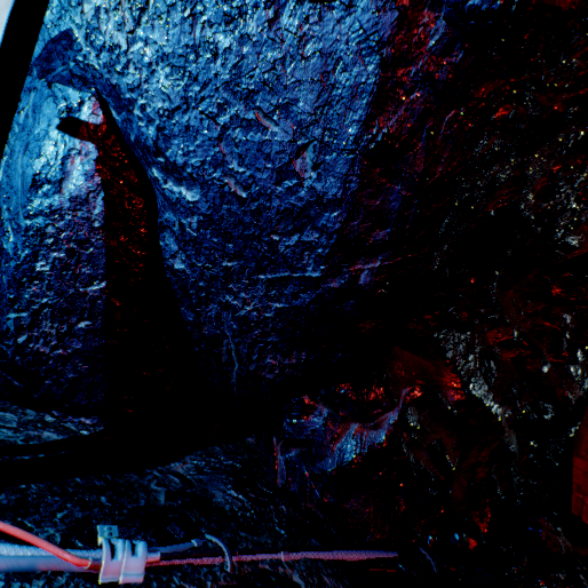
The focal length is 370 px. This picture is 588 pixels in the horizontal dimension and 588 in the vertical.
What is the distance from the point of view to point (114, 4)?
4.58ft

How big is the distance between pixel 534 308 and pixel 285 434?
2046 mm

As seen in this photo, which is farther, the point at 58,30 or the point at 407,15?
the point at 58,30

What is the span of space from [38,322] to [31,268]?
396 mm

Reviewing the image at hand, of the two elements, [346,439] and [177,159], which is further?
[346,439]

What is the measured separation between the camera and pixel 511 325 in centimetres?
272

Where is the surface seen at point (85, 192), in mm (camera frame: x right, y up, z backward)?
(-1317, 641, -2242)

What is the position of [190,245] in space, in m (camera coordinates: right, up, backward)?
(-0.61, 0.29, -2.13)

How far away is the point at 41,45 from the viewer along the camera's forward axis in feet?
7.50

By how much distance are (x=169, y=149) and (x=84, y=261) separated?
114cm

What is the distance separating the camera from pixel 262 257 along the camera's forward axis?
1954 millimetres

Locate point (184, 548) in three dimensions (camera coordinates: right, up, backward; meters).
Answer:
(-0.56, -1.30, -1.90)

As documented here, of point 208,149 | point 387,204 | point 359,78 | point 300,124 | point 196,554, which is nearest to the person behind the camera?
point 359,78

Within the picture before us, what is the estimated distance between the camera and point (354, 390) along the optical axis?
2414mm

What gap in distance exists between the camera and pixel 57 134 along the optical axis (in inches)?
83.3

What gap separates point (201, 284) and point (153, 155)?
80 cm

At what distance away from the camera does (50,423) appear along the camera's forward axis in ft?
9.22

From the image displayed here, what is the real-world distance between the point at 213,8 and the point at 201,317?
5.56ft

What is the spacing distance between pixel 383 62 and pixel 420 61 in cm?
12

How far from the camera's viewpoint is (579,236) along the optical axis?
236 cm

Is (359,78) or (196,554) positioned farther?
(196,554)

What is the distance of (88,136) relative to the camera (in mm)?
2160

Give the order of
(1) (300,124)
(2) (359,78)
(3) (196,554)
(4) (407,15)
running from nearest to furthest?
(4) (407,15) < (2) (359,78) < (1) (300,124) < (3) (196,554)
